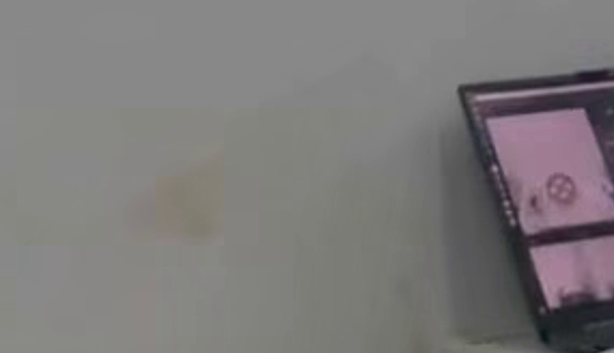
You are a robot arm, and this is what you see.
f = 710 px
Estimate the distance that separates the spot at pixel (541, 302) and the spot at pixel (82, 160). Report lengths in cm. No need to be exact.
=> roughly 43 cm
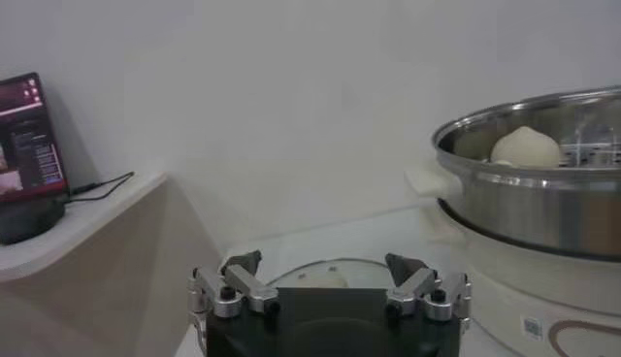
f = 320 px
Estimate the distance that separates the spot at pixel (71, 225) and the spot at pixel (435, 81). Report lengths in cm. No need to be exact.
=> roughly 66 cm
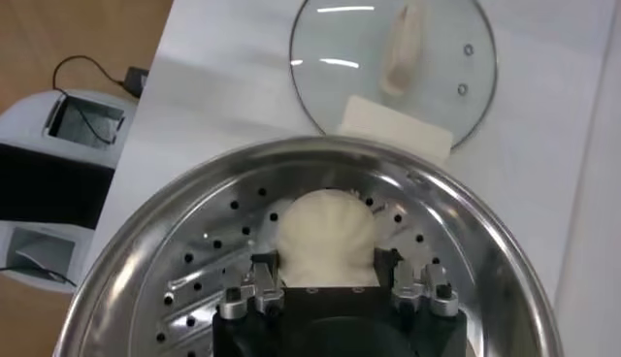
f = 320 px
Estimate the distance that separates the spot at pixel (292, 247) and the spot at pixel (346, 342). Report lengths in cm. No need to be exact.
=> roughly 11 cm
